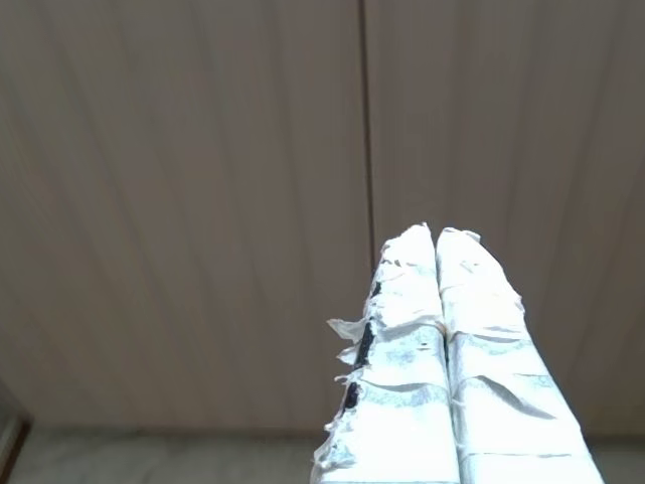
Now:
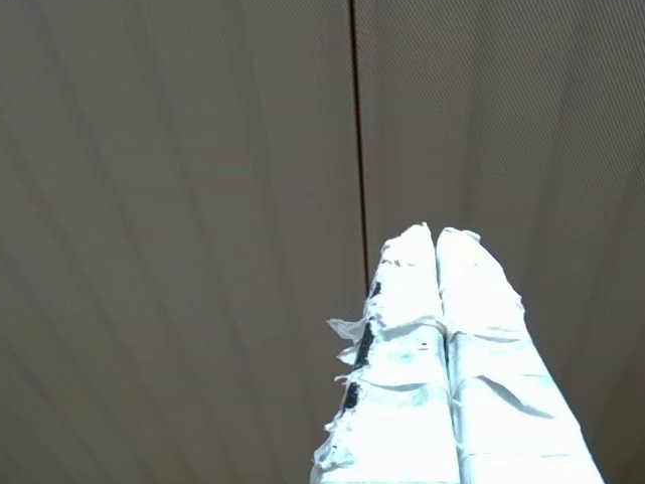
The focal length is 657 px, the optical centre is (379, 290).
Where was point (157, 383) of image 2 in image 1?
[178, 302]
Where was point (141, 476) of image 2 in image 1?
[159, 404]
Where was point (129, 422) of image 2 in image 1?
[151, 344]
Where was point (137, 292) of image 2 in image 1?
[165, 206]
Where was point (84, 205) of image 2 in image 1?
[122, 119]
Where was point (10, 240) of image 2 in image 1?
[55, 155]
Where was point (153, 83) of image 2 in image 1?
[188, 0]
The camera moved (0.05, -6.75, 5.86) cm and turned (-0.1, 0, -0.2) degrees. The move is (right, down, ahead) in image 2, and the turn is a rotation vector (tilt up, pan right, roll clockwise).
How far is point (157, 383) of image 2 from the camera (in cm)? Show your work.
Match in image 1: (178, 302)
Lens distortion: small
Without the rotation = (178, 302) rotated by (0.1, 0, 0.2) degrees = (178, 300)
Disparity in y = 300 - 383 = -83 px
Pixels from centre = 300 - 290 = 10 px
Depth = (focal length * move down - pixels from centre * move ahead) / disparity = (657 * (-6.75) - 10 * 5.86) / (-83) = (-4434.75 - 58.6) / (-83) = -4493.35 / (-83) = 54.1 cm
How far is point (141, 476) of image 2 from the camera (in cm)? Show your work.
Match in image 1: (159, 404)
Lens distortion: small
Without the rotation = (159, 404) rotated by (0.1, 0, 0.2) degrees = (159, 402)
Disparity in y = 402 - 476 = -74 px
Pixels from centre = 402 - 290 = 112 px
Depth = (focal length * move down - pixels from centre * move ahead) / disparity = (657 * (-6.75) - 112 * 5.86) / (-74) = (-4434.75 - 656.32) / (-74) = -5091.07 / (-74) = 68.8 cm
